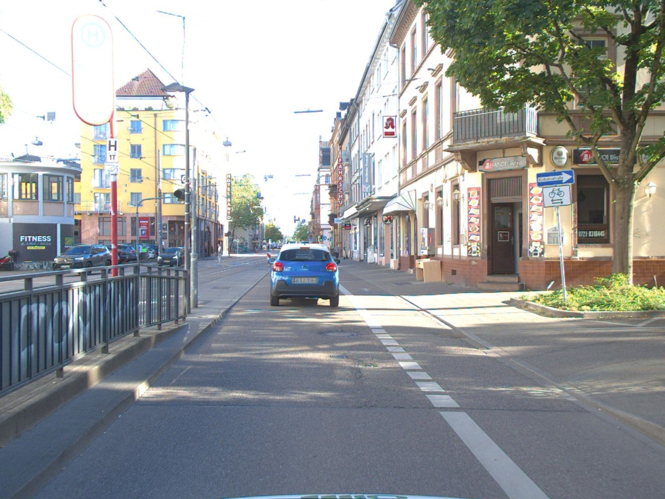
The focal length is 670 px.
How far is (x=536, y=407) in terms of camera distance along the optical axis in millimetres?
6659

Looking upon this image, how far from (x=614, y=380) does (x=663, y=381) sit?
0.52 meters

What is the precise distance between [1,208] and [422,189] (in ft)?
92.8

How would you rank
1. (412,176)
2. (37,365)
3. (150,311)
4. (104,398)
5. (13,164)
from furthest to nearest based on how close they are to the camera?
(13,164) → (412,176) → (150,311) → (104,398) → (37,365)

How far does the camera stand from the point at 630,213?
1608cm

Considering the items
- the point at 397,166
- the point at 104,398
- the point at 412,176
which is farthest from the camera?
the point at 397,166

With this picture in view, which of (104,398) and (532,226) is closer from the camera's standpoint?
(104,398)

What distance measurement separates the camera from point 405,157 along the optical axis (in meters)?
34.7

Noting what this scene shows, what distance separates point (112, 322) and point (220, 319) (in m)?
6.02

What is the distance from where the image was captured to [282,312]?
15252mm

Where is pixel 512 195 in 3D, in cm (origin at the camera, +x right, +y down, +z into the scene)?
(553, -160, 2076)

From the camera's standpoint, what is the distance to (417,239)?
3060cm

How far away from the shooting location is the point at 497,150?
20876mm

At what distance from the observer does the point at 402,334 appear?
11.9m

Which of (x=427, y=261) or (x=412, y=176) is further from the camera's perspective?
(x=412, y=176)

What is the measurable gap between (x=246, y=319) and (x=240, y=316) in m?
0.38

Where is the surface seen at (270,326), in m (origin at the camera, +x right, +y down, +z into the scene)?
(-1.19, 1.40, 12.91)

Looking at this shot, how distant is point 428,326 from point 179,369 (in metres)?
6.24

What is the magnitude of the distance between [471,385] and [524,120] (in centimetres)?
1334

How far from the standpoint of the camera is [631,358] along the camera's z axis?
898cm

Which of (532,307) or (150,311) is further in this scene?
(532,307)

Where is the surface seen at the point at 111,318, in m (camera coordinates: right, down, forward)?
(-2.56, 0.77, 7.75)

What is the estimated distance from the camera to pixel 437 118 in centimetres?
2632
